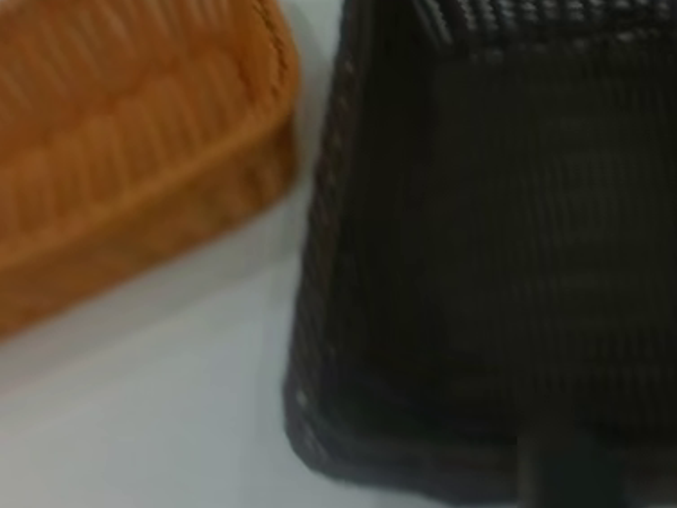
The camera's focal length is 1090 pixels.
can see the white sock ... No
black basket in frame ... Yes
